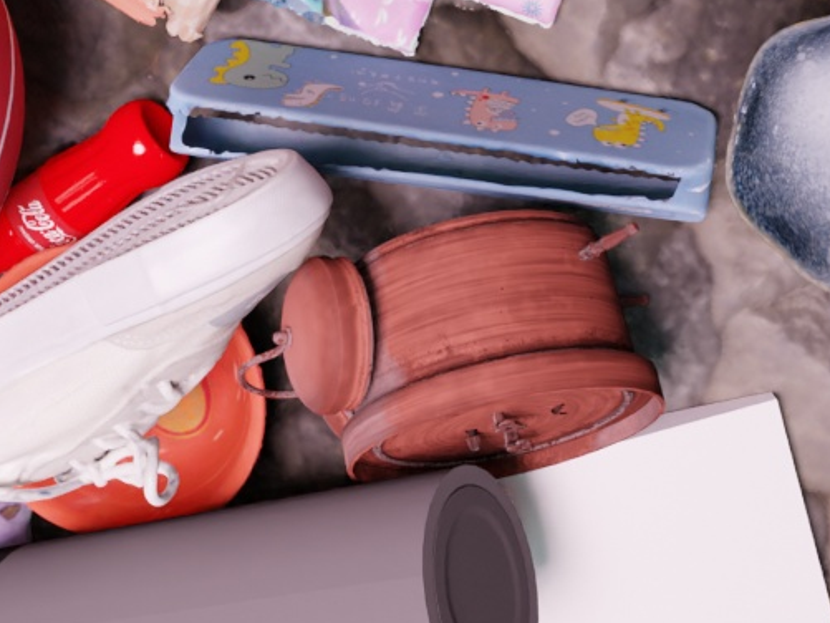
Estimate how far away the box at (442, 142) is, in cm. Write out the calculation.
Endpoints: (168, 90), (716, 163)
Real size: about 21.1 cm
Size in the image = sqrt((716 - 168)^2 + (163 - 90)^2) = 553 px
Focal length: about 1520 px
Depth = focal length * real size / size in the image = 1520 * 21.1 / 553 = 58.0 cm
